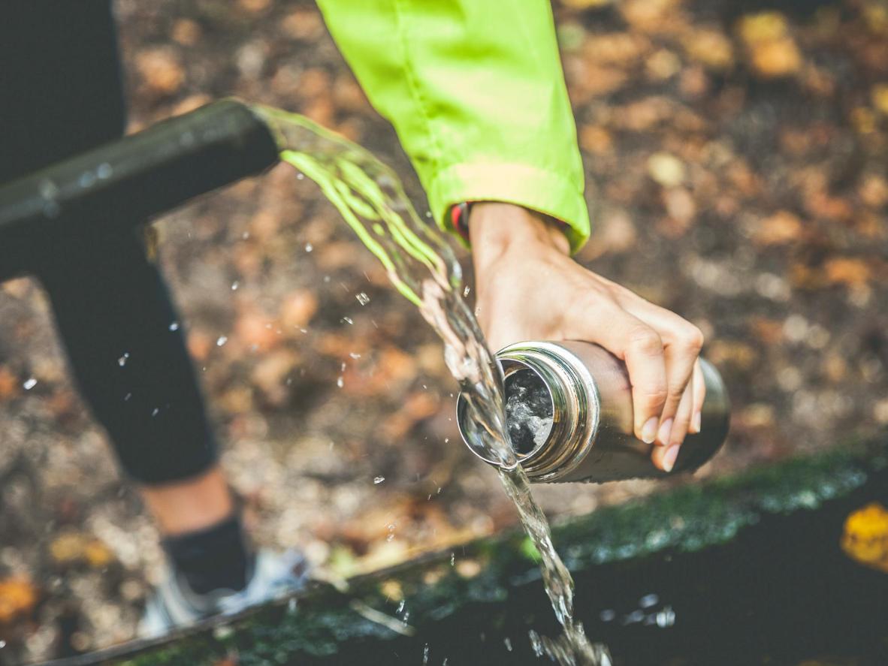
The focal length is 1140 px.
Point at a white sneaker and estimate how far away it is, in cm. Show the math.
Location: (222, 601)
Opposite edges: (138, 625), (307, 568)
Size in pixels = √((307 − 138)² + (625 − 568)²) = 178 px
Physical size ≈ 16.0 cm
Depth = focal length × physical size / size in pixels = 1140 × 16.0 / 178 = 102.5 cm
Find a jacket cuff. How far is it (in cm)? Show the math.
Location: (510, 191)
Opposite edges: (432, 182), (586, 209)
Size in pixels = √((586 − 432)² + (209 − 182)²) = 156 px
Physical size ≈ 9.5 cm
Depth = focal length × physical size / size in pixels = 1140 × 9.5 / 156 = 69.4 cm
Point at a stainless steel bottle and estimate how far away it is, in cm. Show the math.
Location: (598, 417)
Opposite edges: (459, 398), (723, 441)
Size in pixels = √((723 − 459)² + (441 − 398)²) = 267 px
Physical size ≈ 15.4 cm
Depth = focal length × physical size / size in pixels = 1140 × 15.4 / 267 = 65.8 cm
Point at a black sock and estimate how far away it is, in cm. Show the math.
Location: (212, 556)
Opposite edges: (170, 559), (252, 553)
Size in pixels = √((252 − 170)² + (559 − 553)²) = 82 px
Physical size ≈ 7.2 cm
Depth = focal length × physical size / size in pixels = 1140 × 7.2 / 82 = 100.1 cm
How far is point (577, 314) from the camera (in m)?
0.67
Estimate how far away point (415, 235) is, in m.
0.77
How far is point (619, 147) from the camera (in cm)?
135.1
